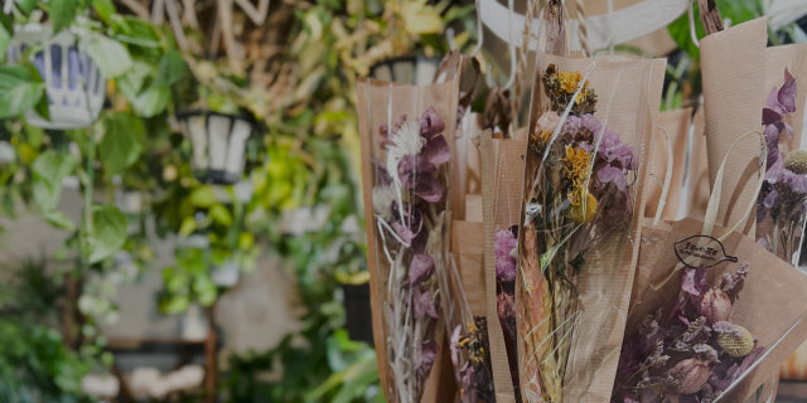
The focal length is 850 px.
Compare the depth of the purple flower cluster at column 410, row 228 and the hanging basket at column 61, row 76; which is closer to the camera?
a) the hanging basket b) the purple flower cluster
b)

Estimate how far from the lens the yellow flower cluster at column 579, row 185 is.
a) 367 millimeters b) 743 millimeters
b)

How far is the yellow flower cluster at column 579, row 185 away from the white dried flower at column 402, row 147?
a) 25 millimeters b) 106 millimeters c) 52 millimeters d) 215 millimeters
d)

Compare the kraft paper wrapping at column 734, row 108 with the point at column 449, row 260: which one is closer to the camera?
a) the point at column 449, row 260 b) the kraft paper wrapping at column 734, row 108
b)

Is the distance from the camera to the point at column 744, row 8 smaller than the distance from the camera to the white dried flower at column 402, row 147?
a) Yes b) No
b)

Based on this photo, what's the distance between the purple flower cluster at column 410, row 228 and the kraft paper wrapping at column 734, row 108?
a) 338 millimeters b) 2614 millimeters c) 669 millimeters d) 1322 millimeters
a)

